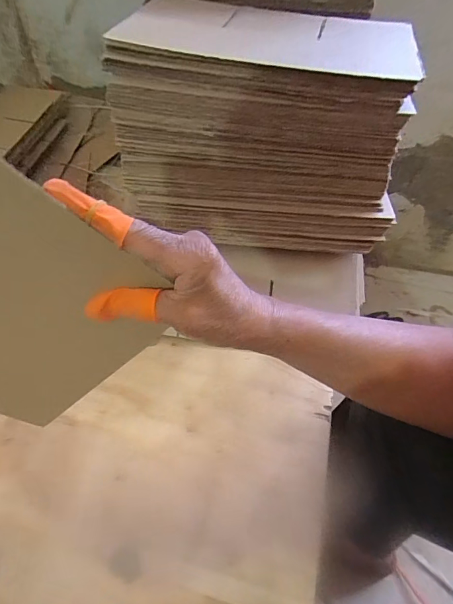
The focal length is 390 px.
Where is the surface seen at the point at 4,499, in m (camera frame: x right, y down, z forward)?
(-0.240, 0.214, 0.420)

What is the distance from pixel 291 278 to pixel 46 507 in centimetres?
40.6

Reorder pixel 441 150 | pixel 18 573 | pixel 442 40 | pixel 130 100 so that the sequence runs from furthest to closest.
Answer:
pixel 441 150 → pixel 442 40 → pixel 130 100 → pixel 18 573

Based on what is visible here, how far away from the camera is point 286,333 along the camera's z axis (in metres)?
0.291

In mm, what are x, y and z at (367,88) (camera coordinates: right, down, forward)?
(141, -215, 396)

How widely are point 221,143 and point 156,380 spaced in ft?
1.020

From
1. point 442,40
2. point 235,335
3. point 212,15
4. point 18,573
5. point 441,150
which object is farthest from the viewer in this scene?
point 441,150

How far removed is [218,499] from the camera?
0.424 m

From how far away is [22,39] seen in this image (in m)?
0.905

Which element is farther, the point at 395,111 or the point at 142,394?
the point at 142,394

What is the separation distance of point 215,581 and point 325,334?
274 millimetres

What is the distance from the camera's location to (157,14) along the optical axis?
0.493 m

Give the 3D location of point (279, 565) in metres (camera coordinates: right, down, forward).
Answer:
(0.052, 0.261, 0.389)

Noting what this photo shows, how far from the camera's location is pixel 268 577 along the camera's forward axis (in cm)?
38.3

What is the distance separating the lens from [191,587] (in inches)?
14.87

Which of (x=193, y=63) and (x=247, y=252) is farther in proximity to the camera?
(x=247, y=252)

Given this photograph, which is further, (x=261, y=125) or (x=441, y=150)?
(x=441, y=150)

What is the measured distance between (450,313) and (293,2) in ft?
2.751

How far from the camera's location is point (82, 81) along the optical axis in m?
0.996

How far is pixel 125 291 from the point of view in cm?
26.2

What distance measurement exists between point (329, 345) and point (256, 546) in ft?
0.796

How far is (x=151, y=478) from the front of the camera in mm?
438

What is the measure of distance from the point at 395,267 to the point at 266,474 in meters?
0.891
